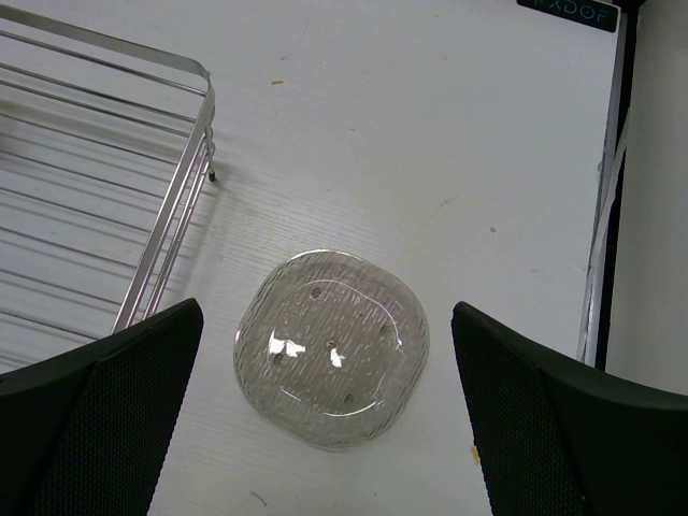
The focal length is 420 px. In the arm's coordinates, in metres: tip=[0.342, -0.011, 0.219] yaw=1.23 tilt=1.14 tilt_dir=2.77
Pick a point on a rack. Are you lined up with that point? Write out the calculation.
Rack: at (109, 147)
Where the gripper would land if lowered vertically: (318, 346)
Error right in the image ≈ -0.192 m
Error up in the image ≈ 0.171 m
Image right, in the arm's axes = (cos(yaw), sin(yaw)) = (cos(1.23), sin(1.23)) = (0.334, 0.942)
Image up, in the arm's axes = (-sin(yaw), cos(yaw)) = (-0.942, 0.334)
Move = error right * image right + error up * image up = -0.192 * (0.334, 0.942) + 0.171 * (-0.942, 0.334) = (-0.225, -0.124) m
New position = tip + move = (0.342, -0.011) + (-0.225, -0.124) = (0.117, -0.135) m
Distance to move = sqrt((-0.225)^2 + (-0.124)^2) = 0.257 m
Lined up (within 0.02 m)? 0.257 >= 0.02, so no
